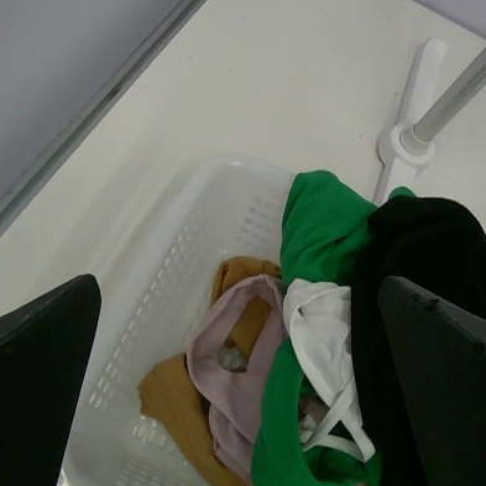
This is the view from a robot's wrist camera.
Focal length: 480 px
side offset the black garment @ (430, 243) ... 4.9 inches right
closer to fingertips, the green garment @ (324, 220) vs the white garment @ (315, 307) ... the white garment
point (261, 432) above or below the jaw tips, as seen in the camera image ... below
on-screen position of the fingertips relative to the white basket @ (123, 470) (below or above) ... above
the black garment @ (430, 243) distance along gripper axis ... 4.9 inches
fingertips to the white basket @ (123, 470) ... 9.6 inches
